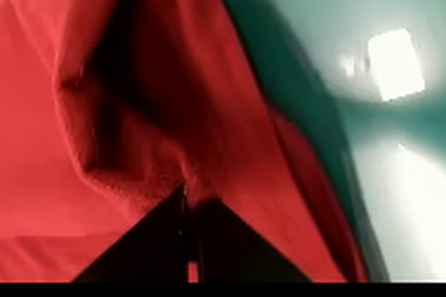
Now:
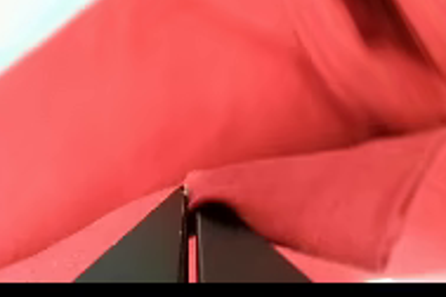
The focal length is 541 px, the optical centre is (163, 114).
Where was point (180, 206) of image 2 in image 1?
on the gripper
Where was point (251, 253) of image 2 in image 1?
on the gripper
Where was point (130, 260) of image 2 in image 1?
on the gripper
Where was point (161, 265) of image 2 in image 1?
on the gripper
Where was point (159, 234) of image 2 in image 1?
on the gripper
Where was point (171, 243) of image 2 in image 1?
on the gripper
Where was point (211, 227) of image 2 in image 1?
on the gripper
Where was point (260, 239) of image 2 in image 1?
on the gripper
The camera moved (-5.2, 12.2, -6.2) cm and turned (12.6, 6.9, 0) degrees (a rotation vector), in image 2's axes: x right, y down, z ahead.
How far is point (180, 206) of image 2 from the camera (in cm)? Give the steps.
Same point in image 1: it moves with the camera, so can't triangulate
Depth by eye ≈ 14.8 cm
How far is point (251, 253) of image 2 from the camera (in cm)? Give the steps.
Same point in image 1: it moves with the camera, so can't triangulate
Depth by eye ≈ 11.8 cm
